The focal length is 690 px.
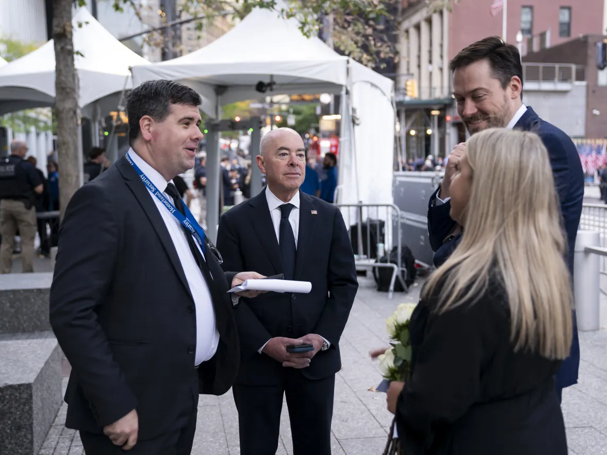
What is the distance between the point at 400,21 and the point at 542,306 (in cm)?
7065

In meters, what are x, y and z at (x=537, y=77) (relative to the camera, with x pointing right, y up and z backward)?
(16.94, 10.85, -49.82)

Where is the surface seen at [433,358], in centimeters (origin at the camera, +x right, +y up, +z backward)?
(35, -36, -188)

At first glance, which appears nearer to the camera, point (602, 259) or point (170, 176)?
point (170, 176)

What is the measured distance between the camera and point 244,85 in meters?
13.6

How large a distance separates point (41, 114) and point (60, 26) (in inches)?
729

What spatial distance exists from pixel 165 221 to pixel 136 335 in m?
0.43

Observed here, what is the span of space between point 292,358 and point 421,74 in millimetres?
66203

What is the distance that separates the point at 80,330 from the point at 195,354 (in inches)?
20.2

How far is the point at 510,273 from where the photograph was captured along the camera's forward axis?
1843 mm

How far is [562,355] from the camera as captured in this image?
1910 millimetres

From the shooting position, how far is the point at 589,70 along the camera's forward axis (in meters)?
49.8

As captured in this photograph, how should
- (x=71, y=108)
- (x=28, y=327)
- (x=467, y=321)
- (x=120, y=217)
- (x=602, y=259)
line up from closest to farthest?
(x=467, y=321) → (x=120, y=217) → (x=28, y=327) → (x=71, y=108) → (x=602, y=259)

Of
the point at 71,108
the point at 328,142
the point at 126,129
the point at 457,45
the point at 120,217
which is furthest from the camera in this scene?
the point at 457,45

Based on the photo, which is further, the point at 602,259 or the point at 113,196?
the point at 602,259

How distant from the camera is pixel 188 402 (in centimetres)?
260

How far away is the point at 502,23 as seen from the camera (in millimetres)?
58696

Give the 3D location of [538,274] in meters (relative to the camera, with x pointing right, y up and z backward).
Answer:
(0.64, -0.13, -1.87)

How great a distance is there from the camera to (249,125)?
14.1 m

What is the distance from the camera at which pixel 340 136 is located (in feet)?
37.5

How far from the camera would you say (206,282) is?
2.68 metres

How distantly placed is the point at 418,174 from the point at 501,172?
11.0 meters

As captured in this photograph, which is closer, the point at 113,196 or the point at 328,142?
the point at 113,196
